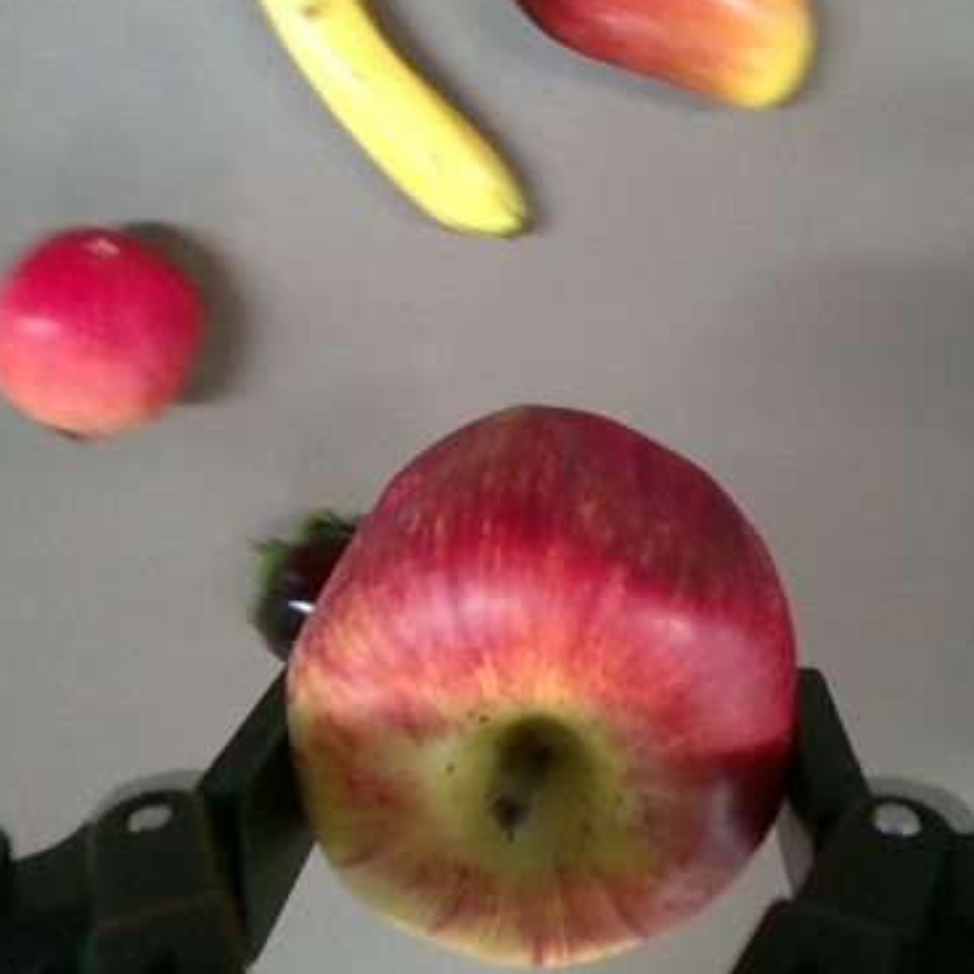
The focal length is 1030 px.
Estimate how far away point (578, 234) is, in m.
0.412
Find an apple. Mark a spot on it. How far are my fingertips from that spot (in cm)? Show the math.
Where the fingertips would meet: pixel (550, 743), depth ≈ 16.4 cm
Apple: pixel (543, 655), depth ≈ 12.0 cm
Ahead = object depth − fingertip depth = 12.0 − 16.4 = -4.4 cm
Right of the fingertips ≈ 0.2 cm
Down from the fingertips ≈ -2.7 cm
Straight-line distance = √(ahead² + right² + down²) = √((-4.4)² + 0.2² + (-2.7)²) = 5.2 cm
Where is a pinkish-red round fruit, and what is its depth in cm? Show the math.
Location: (91, 324)
Opposite edges: (45, 424), (138, 239)
Apparent span = √((138 − 45)² + (424 − 239)²) = 207 px
Physical span ≈ 7.8 cm
Depth = focal length × physical span ÷ apparent span = 1030 × 7.8 ÷ 207 = 38.8 cm
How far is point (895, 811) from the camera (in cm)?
11.3
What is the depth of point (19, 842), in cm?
52.0
